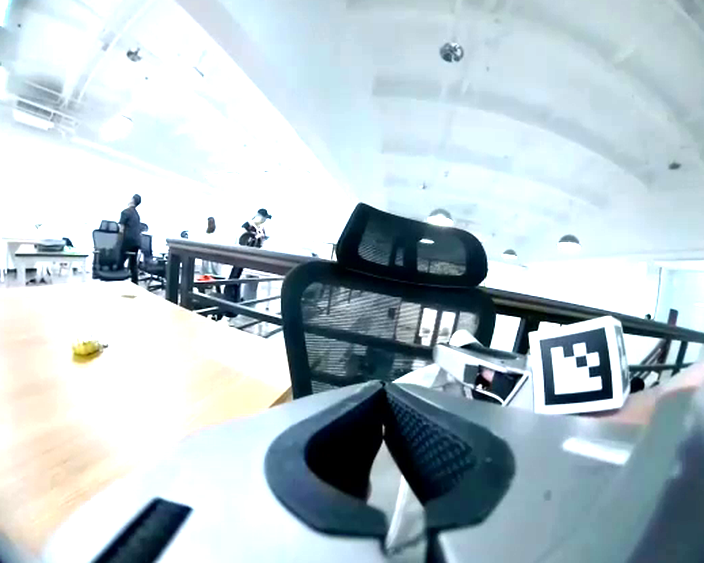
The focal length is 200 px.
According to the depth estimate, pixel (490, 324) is 46.9 cm from the camera.
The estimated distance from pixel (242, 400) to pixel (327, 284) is 27.8 cm.
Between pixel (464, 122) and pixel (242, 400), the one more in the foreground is pixel (242, 400).
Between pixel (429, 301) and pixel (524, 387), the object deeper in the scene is pixel (429, 301).
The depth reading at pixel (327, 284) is 41.0 cm.
